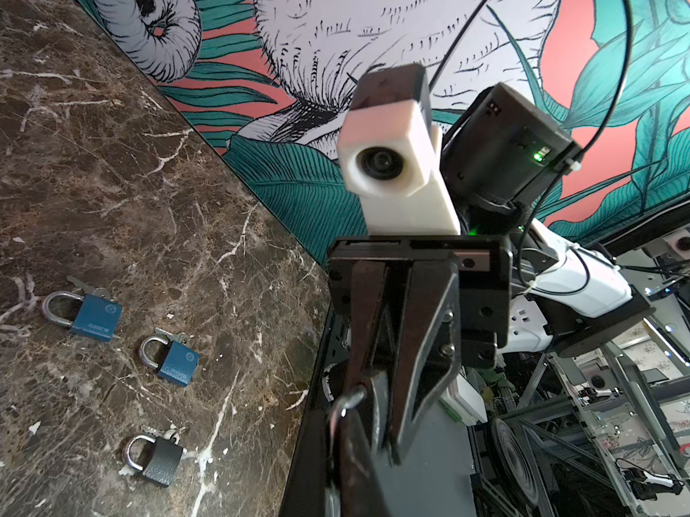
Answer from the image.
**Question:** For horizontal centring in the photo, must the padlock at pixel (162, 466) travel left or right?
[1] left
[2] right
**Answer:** [2] right

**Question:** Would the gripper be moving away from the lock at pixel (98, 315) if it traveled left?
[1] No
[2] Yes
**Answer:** [1] No

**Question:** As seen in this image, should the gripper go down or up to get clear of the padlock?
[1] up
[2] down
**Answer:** [1] up

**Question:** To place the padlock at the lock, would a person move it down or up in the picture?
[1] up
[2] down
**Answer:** [1] up

